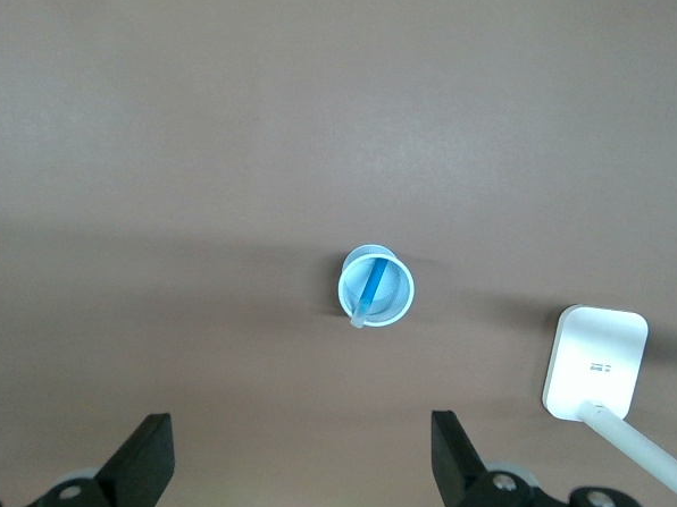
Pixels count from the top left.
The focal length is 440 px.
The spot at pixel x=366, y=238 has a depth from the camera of 614 millimetres.
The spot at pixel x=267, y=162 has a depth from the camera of 600 millimetres.
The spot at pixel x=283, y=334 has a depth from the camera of 634 millimetres.
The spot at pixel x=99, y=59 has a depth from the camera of 583 millimetres.
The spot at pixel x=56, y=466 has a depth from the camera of 667 millimetres.
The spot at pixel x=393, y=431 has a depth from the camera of 653 millimetres.
